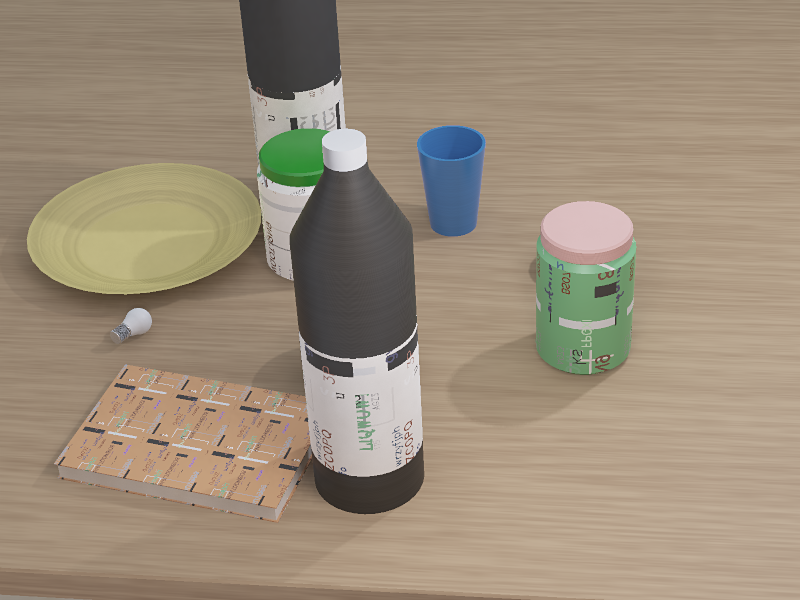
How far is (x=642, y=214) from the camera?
1536mm

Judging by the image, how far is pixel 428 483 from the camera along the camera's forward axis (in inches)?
48.99

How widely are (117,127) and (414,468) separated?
0.674 metres

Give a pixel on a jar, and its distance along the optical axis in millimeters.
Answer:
(585, 287), 1281 millimeters

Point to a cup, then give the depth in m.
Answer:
(452, 177), 1.470 m

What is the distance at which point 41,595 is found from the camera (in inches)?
47.33

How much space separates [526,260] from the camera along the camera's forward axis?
1482 mm

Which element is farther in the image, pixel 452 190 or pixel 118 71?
pixel 118 71

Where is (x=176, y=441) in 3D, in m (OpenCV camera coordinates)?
(-0.181, 0.115, 1.274)

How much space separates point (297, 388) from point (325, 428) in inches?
6.70

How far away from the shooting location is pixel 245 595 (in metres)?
1.176

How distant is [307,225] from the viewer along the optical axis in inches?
42.97

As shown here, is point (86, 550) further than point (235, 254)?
No

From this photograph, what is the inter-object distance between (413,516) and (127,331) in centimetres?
34.2

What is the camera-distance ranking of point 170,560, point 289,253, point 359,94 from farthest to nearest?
point 359,94 → point 289,253 → point 170,560

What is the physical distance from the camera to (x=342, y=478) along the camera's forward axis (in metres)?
1.202

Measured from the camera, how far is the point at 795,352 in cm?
135.5

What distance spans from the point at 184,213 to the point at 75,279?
15.2 cm

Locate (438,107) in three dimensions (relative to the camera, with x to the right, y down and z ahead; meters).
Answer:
(0.042, -0.211, 1.721)
